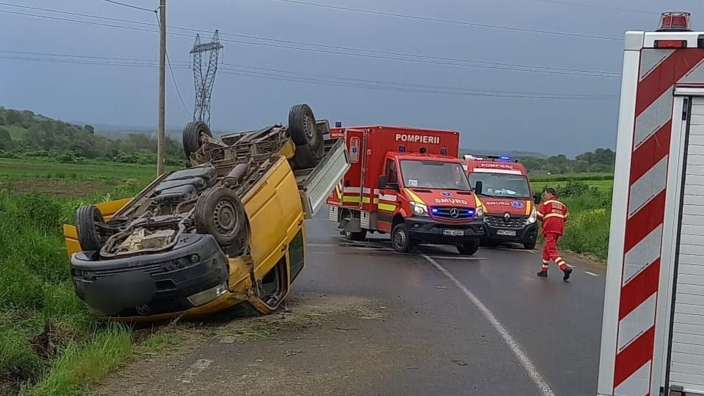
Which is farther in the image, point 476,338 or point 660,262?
point 476,338

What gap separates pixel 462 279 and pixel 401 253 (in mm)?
4638

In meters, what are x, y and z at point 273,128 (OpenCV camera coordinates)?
(-1.17, -1.03, 12.45)

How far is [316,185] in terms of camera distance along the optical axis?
39.4 feet

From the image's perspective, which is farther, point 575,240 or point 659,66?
point 575,240

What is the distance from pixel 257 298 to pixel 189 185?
5.73 feet

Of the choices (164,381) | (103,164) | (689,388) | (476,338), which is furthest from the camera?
(103,164)

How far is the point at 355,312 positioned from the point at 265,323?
143 cm

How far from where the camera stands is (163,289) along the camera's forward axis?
894 centimetres

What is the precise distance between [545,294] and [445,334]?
414 centimetres

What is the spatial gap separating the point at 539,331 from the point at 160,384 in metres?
4.82

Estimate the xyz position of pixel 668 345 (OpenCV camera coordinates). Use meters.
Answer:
(1.44, 0.67, 3.73)

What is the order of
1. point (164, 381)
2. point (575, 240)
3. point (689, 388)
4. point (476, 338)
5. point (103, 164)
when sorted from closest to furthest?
1. point (689, 388)
2. point (164, 381)
3. point (476, 338)
4. point (575, 240)
5. point (103, 164)

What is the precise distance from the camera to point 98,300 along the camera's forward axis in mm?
9042

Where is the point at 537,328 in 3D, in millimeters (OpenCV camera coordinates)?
(2278, 1608, 10119)

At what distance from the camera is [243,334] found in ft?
30.9

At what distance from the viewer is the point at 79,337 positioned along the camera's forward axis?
971 cm

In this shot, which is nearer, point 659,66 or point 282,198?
point 659,66

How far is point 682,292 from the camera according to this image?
12.1ft

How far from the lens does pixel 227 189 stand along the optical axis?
9.77m

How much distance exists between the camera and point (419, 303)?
38.9 ft

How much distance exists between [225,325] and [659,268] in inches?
274

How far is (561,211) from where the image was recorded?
49.7 feet
